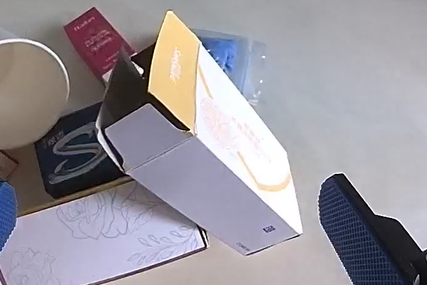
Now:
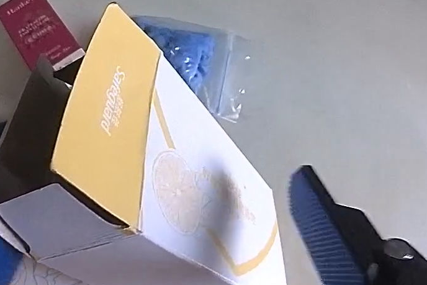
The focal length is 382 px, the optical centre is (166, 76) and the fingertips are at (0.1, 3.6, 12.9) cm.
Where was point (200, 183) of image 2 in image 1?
[230, 123]
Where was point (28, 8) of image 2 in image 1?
[90, 25]
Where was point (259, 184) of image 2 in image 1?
[273, 140]
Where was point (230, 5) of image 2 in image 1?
[247, 16]
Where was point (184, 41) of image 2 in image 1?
[213, 45]
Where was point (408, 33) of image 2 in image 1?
[399, 34]
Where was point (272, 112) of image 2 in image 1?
[284, 99]
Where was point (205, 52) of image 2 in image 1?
[230, 53]
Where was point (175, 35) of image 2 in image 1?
[206, 41]
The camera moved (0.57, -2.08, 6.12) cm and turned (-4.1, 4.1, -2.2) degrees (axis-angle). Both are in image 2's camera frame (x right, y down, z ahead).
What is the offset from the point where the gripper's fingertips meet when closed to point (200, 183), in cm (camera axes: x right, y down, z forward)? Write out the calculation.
Match in image 1: (230, 123)
Lens distortion: small
With the camera's turn undone = (230, 123) rotated by (4.1, -4.1, 2.2) degrees = (201, 97)
Disparity in y = 97 - 183 = -86 px
Pixels from centre = 97 - 76 = 21 px
Depth = (focal length * move down - pixels from centre * move ahead) / disparity = (382 * (-2.08) - 21 * 6.12) / (-86) = (-794.56 - 128.52) / (-86) = -923.08 / (-86) = 10.7 cm
Right of the camera = (x - centre x) * depth / focal length = (200 - 166) * 10.7 / 382 = 1.0 cm
Down from the camera = (y - centre y) * depth / focal length = (183 - 76) * 10.7 / 382 = 3.0 cm
From the fingertips = (right, down, depth) - fingertips = (1.0, 3.0, 10.7) - (0.1, 3.6, 12.9) = (0.9, -0.6, -2.2) cm
Between the fingers? maybe
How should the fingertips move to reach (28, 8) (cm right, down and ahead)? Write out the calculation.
Match in image 1: (90, 25)
Lens distortion: too large to triangulate
Depth ~ 20.4 cm
Right of the camera ~ -7.9 cm
Down from the camera ~ -3.9 cm
From the fingertips = (right, down, depth) - fingertips = (-7.9, -3.9, 20.4) - (0.1, 3.6, 12.9) = (-8.0, -7.5, 7.5) cm
Between the fingers? no
